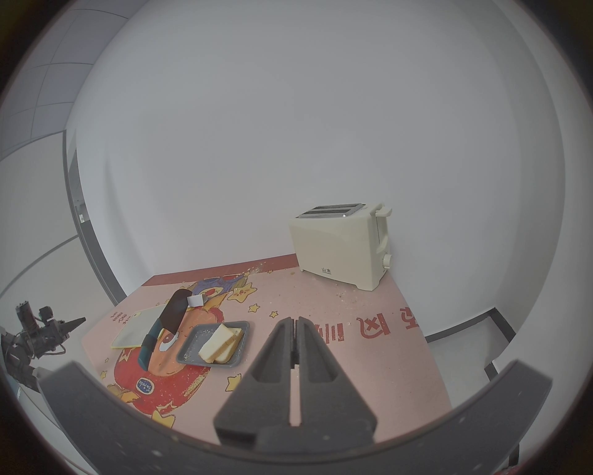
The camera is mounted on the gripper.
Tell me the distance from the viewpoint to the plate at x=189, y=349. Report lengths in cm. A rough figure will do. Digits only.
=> 26
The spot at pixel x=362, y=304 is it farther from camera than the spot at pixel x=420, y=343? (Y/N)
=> Y
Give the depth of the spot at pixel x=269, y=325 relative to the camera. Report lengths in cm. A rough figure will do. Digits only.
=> 30
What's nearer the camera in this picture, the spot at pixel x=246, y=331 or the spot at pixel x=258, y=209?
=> spot at pixel x=246, y=331
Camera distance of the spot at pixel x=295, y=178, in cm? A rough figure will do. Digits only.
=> 49
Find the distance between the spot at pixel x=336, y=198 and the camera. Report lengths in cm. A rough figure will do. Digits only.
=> 49
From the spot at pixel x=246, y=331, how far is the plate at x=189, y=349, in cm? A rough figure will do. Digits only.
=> 14
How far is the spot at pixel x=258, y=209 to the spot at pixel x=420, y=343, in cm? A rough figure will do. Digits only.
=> 55
